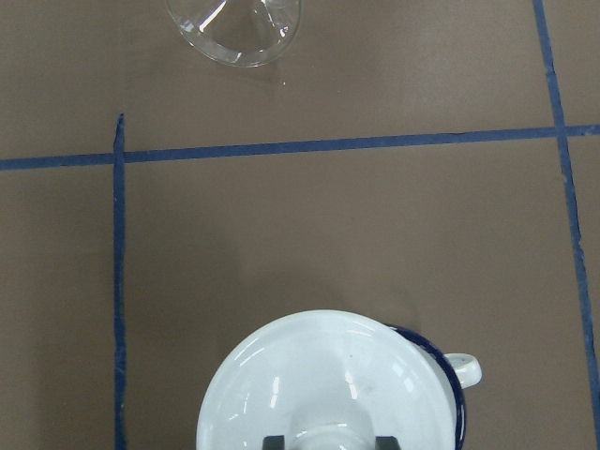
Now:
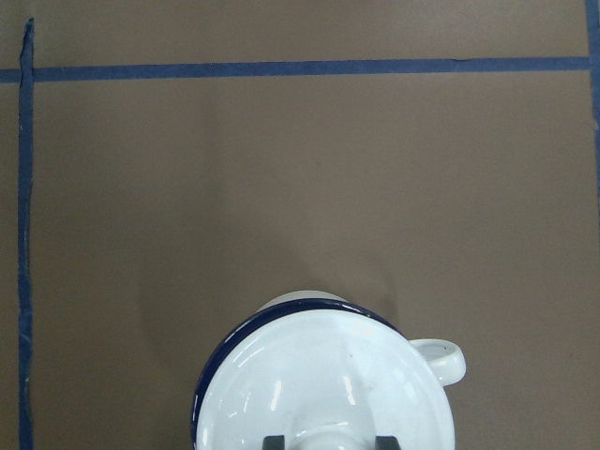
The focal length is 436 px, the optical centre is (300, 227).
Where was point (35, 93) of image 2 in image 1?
[126, 171]
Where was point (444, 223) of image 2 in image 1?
[454, 261]
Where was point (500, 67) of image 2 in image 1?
[488, 138]
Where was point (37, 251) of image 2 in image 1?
[130, 298]
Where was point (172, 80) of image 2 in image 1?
[234, 157]
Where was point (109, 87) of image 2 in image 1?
[185, 165]
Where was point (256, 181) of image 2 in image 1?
[304, 234]
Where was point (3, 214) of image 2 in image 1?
[101, 268]
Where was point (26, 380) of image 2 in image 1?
[121, 406]
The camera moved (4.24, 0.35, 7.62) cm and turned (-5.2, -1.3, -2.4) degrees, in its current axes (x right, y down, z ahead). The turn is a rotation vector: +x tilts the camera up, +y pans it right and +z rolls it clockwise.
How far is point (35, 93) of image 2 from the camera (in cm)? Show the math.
Match in image 1: (126, 171)
Lens distortion: small
With the camera's turn undone = (126, 171) rotated by (5.2, 1.3, 2.4) degrees = (138, 124)
Parallax in x = 138 - 35 = 103 px
Pixels from centre = 138 - 300 = -162 px
Depth = (focal length * move right - pixels from centre * move ahead) / parallax = (436 * 4.24 - (-162) * 7.62) / 103 = (1848.64 - (-1234.44)) / 103 = 3083.08 / 103 = 29.9 cm
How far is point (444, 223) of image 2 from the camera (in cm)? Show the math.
Match in image 1: (454, 261)
Lens distortion: small
With the camera's turn undone = (454, 261) rotated by (5.2, 1.3, 2.4) degrees = (464, 228)
Parallax in x = 464 - 444 = 20 px
Pixels from centre = 464 - 300 = 164 px
Depth = (focal length * move right - pixels from centre * move ahead) / parallax = (436 * 4.24 - 164 * 7.62) / 20 = (1848.64 - 1249.68) / 20 = 598.96 / 20 = 29.9 cm
